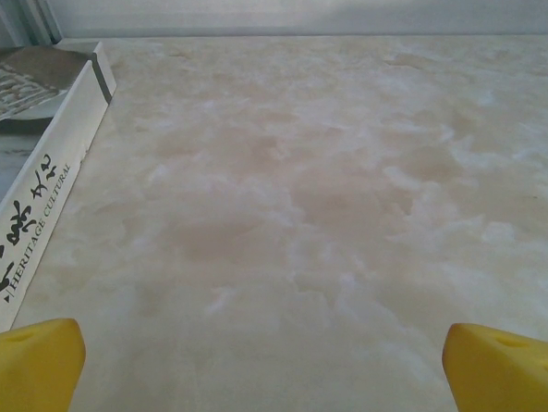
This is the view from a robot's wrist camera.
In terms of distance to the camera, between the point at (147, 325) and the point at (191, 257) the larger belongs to the point at (191, 257).
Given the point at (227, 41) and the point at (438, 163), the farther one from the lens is the point at (227, 41).
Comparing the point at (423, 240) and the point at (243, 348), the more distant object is the point at (423, 240).
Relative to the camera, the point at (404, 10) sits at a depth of 15.3 inches.
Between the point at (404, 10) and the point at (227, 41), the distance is 7.5 inches.
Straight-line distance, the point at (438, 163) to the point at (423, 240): 2.6 inches.
